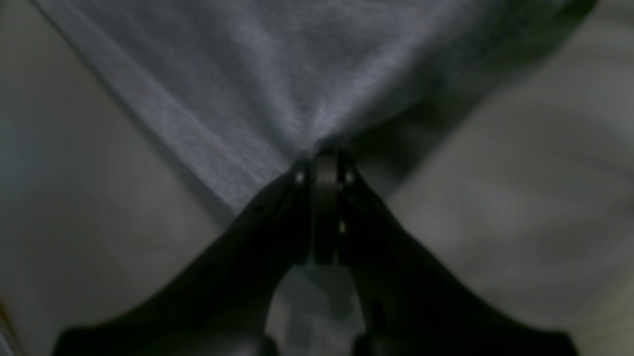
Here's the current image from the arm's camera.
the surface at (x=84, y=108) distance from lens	7 in
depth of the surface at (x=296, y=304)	5 in
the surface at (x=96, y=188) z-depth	7 in
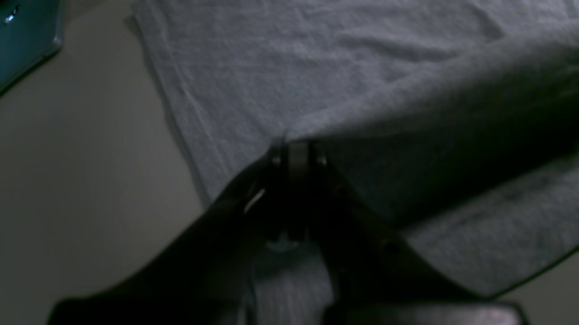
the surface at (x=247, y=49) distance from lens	8 in
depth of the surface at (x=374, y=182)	6 in
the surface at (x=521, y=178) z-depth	5 in
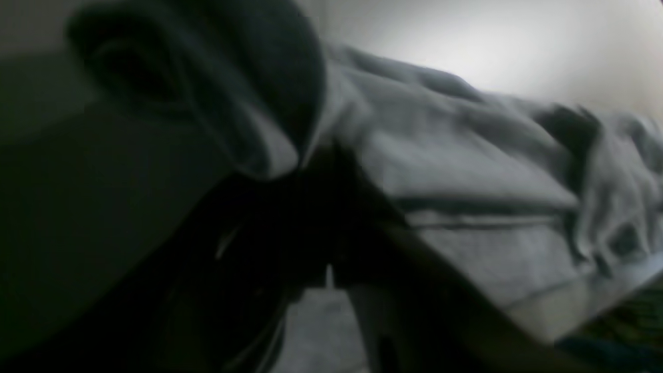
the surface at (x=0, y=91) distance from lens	4 in
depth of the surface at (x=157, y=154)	5 in
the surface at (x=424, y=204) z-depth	8 in
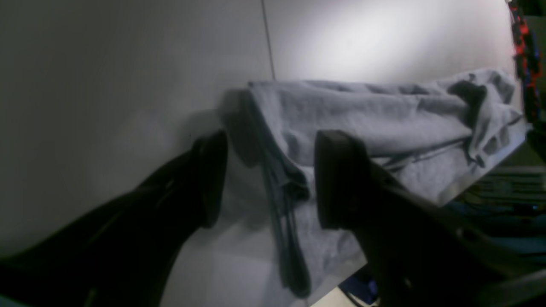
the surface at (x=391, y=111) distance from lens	10 in
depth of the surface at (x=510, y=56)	25 in
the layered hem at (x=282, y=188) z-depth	7 in
